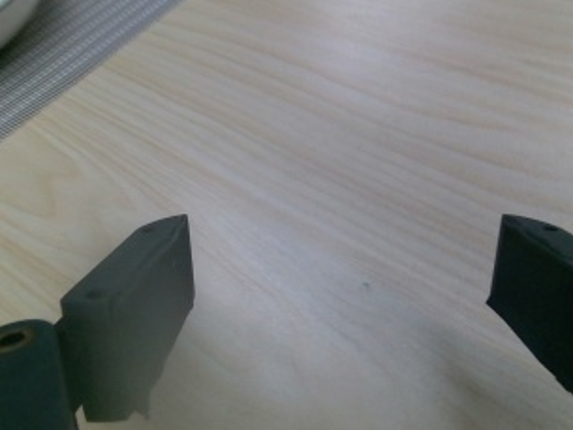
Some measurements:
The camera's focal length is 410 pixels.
Operator: Which one is deeper in the image, pixel x=316, y=42 or pixel x=421, y=100?
Robot: pixel x=316, y=42
Operator: How far does pixel x=352, y=29 lie from the point of view of this shot?
Robot: 0.227 m
Operator: Is the camera more than 0.2 m away from pixel x=340, y=175? Return a boolean.
Robot: false
Operator: Distance between pixel x=427, y=318 and pixel x=44, y=211 please
Robot: 0.169 m
Operator: Distance from camera: which is greater, pixel x=510, y=59 or pixel x=427, y=318?
Robot: pixel x=510, y=59
